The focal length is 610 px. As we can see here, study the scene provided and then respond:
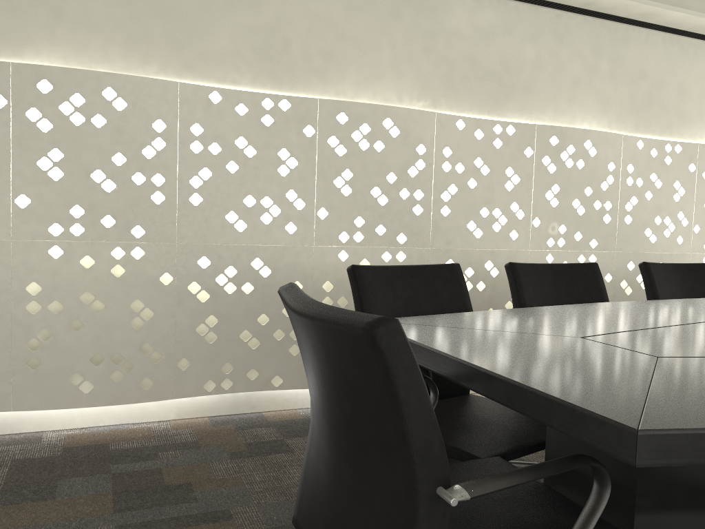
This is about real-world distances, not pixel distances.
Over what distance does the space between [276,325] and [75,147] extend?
3.54ft

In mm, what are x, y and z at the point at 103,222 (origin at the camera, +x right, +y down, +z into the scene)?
(-998, -167, 2449)

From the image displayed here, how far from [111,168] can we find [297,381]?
3.94 feet

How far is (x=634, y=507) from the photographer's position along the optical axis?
1.01 meters

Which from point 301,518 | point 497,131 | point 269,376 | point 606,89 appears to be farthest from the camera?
point 606,89

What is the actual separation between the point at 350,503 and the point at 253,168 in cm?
193

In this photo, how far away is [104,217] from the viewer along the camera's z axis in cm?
241

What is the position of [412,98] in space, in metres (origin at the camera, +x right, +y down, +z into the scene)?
(0.29, -0.80, 2.94)

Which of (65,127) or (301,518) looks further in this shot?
(65,127)

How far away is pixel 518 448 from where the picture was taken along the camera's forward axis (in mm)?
1340

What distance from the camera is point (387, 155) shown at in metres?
2.83

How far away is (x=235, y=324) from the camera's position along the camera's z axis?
8.62ft

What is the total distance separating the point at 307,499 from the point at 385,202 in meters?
1.95

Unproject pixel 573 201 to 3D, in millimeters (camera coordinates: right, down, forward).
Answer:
(1218, -347, 3359)

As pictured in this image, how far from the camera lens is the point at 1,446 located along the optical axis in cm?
225

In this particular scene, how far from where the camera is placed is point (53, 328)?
7.72 feet

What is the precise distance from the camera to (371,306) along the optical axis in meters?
1.59

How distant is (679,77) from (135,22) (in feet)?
9.92

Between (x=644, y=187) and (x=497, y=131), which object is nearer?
(x=497, y=131)

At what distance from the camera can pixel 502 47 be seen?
10.2ft

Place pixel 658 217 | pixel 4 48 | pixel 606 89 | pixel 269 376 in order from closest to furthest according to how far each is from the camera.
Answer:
pixel 4 48
pixel 269 376
pixel 606 89
pixel 658 217

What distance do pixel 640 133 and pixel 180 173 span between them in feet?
8.53
